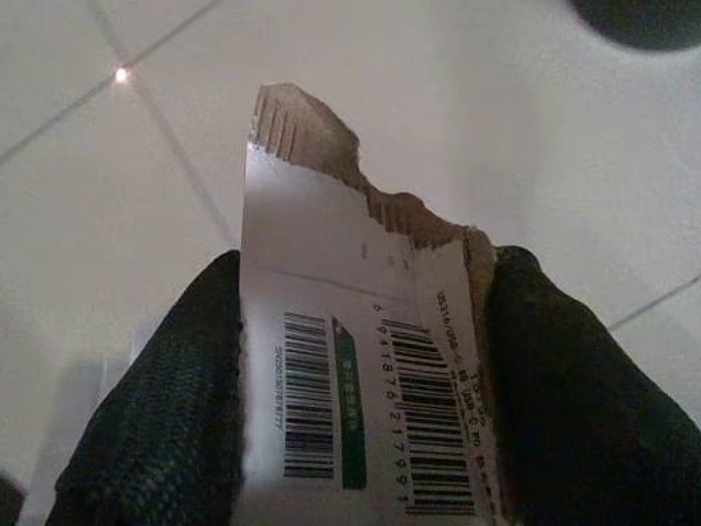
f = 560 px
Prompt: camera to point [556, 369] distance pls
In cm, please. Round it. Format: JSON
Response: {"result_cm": 7}

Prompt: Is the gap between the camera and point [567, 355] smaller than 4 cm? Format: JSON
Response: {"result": false}

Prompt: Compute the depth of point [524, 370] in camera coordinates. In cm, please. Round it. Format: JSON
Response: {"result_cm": 8}

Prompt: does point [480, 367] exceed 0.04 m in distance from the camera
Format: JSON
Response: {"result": true}

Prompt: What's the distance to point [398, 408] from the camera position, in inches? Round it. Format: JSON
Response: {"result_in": 3}

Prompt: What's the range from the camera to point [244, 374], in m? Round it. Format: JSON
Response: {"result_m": 0.08}

